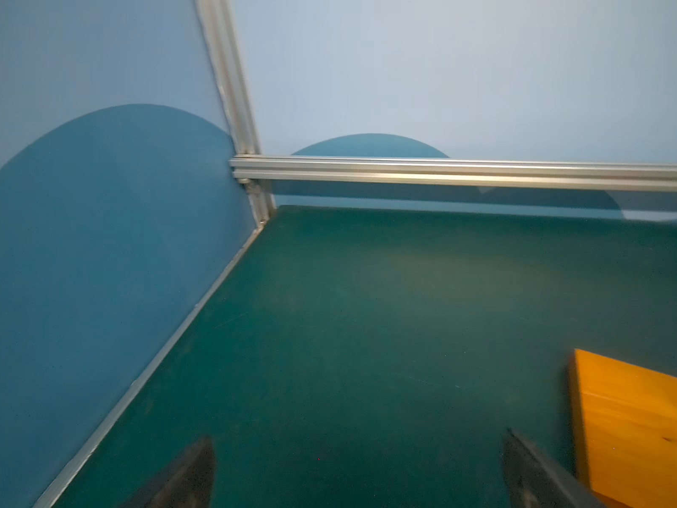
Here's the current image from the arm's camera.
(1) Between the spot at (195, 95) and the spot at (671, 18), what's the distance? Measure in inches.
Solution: 23.5
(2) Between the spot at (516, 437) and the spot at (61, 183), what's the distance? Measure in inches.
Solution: 15.1
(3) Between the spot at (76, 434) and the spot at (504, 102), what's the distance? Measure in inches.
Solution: 24.4
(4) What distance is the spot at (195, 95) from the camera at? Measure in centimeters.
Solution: 43.5
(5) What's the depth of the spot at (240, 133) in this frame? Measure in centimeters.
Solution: 51.0
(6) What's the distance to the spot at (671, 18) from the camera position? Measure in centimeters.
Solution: 34.0
